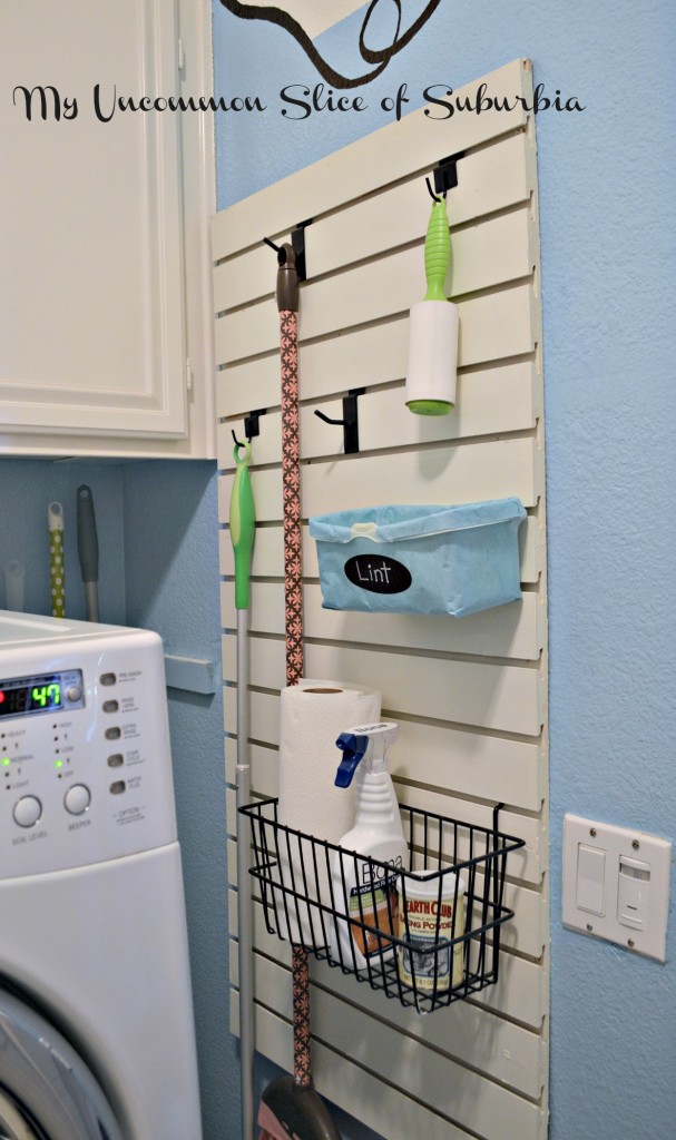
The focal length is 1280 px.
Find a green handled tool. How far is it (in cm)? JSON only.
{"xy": [433, 327], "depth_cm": 129.3}
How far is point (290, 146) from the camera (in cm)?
159.0
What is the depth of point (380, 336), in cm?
143.3
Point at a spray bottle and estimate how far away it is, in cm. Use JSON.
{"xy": [369, 844], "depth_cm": 131.4}
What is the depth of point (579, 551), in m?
1.261
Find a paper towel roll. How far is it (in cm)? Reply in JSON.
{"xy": [314, 797], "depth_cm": 137.7}
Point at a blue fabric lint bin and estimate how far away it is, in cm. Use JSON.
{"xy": [420, 558], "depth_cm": 125.9}
